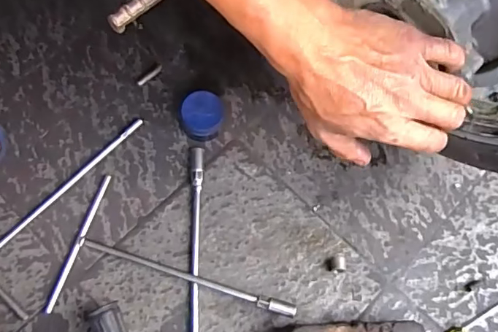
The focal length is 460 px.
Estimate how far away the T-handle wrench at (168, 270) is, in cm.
61.3
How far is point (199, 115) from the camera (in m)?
0.65
